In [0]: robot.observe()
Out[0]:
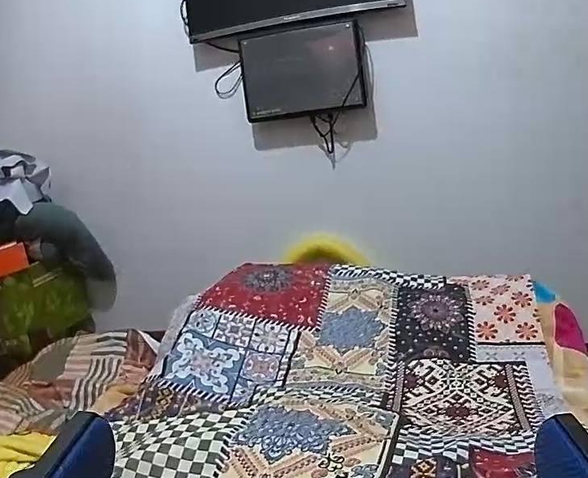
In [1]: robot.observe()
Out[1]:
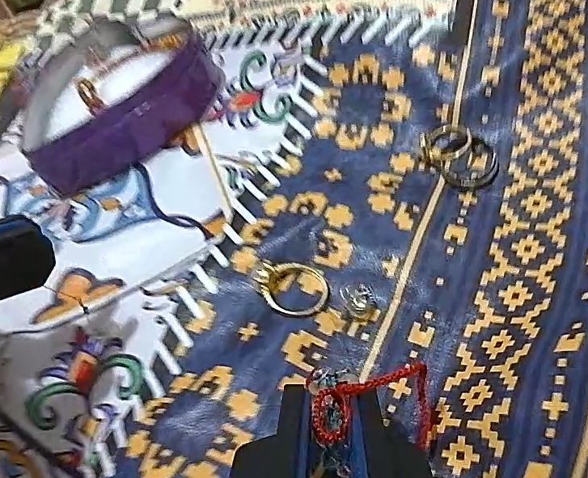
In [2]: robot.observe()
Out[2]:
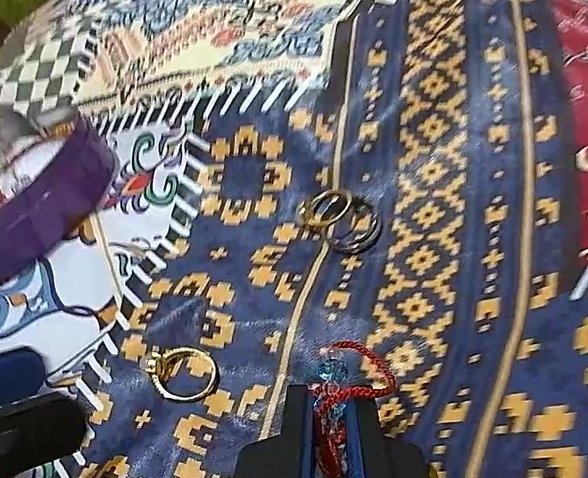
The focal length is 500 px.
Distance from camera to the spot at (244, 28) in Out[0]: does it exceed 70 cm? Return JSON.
{"result": true}

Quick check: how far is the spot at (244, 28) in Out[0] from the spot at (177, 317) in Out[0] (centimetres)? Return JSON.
{"result_cm": 101.0}

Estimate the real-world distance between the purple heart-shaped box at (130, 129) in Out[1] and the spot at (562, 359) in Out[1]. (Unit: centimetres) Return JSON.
{"result_cm": 18.7}

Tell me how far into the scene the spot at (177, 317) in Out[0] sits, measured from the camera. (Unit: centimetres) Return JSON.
{"result_cm": 95.4}

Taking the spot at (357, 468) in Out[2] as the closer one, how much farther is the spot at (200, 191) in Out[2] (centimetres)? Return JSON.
{"result_cm": 12.0}

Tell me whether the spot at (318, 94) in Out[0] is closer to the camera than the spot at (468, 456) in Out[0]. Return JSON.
{"result": false}

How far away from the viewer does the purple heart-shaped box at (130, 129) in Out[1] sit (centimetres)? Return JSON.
{"result_cm": 20.9}

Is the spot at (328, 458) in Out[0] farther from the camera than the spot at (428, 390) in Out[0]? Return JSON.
{"result": false}

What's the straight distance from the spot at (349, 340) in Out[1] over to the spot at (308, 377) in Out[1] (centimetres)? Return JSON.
{"result_cm": 1.7}

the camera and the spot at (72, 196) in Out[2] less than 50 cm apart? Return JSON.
{"result": true}

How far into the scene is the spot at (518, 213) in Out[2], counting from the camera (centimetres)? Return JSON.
{"result_cm": 14.6}

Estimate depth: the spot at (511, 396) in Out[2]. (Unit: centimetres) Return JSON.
{"result_cm": 10.1}

